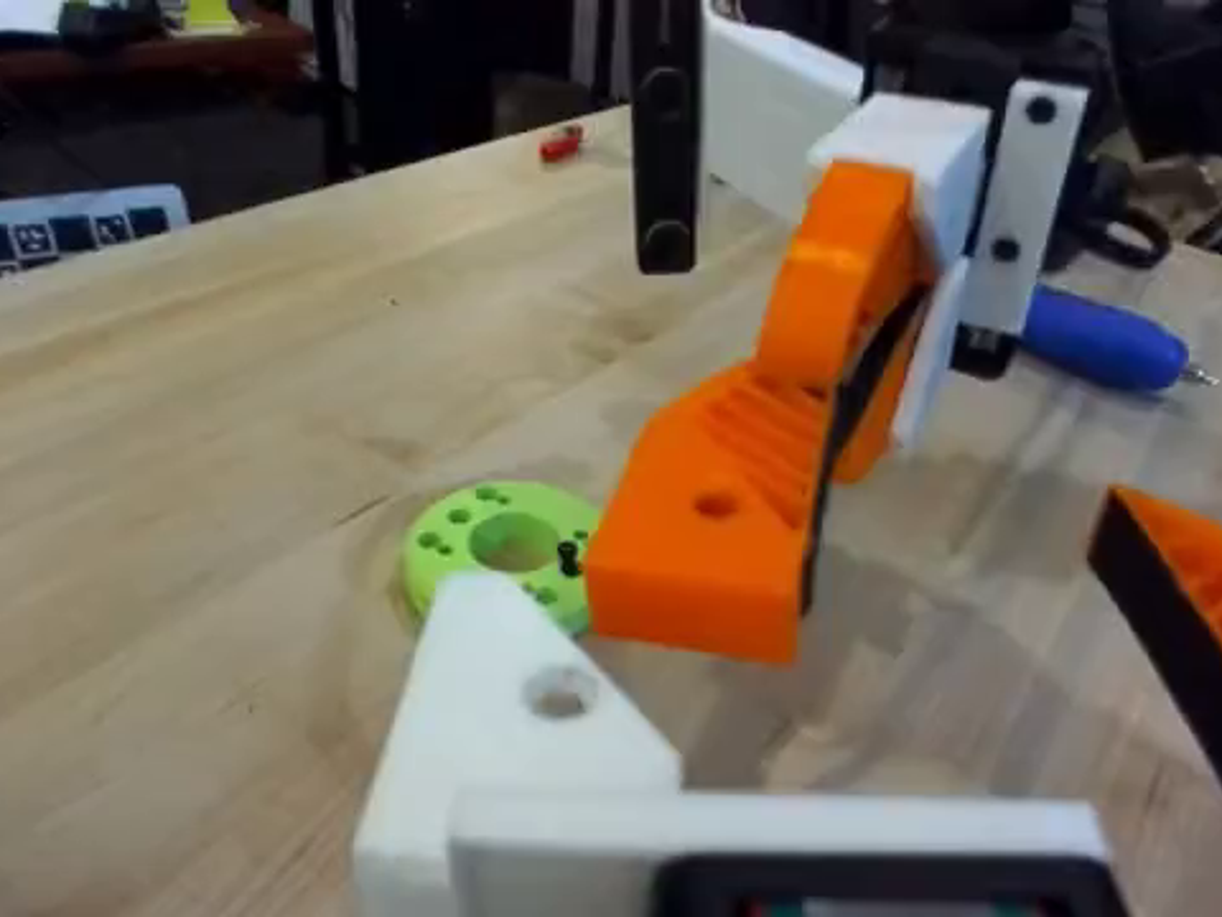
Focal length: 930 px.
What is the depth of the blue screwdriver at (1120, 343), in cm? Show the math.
Real size ≈ 5.1 cm
Edges: (1107, 389), (1131, 311)
Size in pixels = √((1131 - 1107)² + (389 - 311)²) = 82 px
Depth = focal length · real size / size in pixels = 930 · 5.1 / 82 = 57.8 cm
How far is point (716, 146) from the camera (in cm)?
34.9
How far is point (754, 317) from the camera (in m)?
0.626
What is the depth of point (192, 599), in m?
0.367
